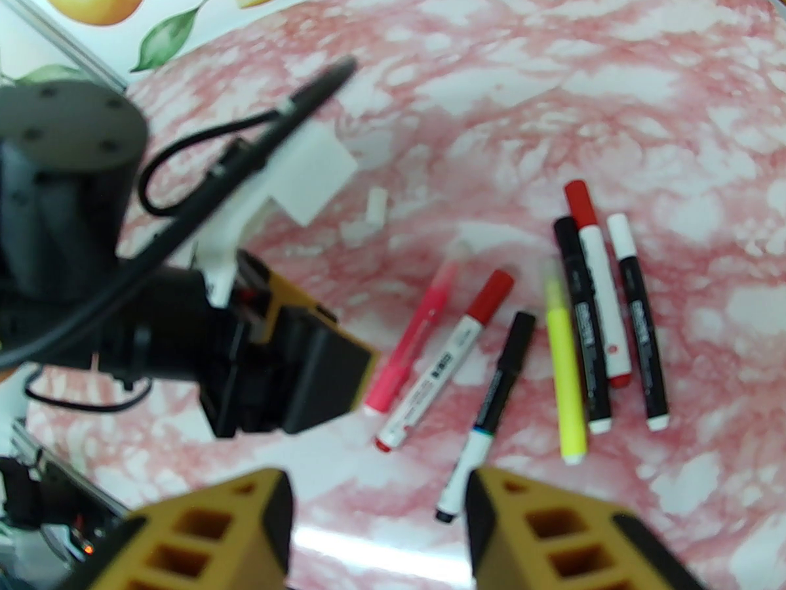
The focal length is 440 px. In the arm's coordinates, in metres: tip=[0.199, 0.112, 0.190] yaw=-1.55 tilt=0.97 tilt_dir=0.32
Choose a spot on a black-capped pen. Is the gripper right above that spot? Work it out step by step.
Black-capped pen: pixel (493, 394)
Spot straight below the gripper: (502, 468)
Error right in the image ≈ -0.001 m
Error up in the image ≈ 0.048 m
Image right, in the arm's axes = (cos(yaw), sin(yaw)) = (cos(-1.55), sin(-1.55)) = (0.021, -1.000)
Image up, in the arm's axes = (-sin(yaw), cos(yaw)) = (1.000, 0.021)
Move = error right × image right + error up × image up = -0.001 × (0.021, -1.000) + 0.048 × (1.000, 0.021) = (0.048, 0.002) m
Target = tip + move = (0.199, 0.112) + (0.048, 0.002) = (0.247, 0.114) m
Length of the move = √(0.048² + 0.002²) = 0.048 m
Lined up (within 0.02 m)? 0.048 ≥ 0.02, so no
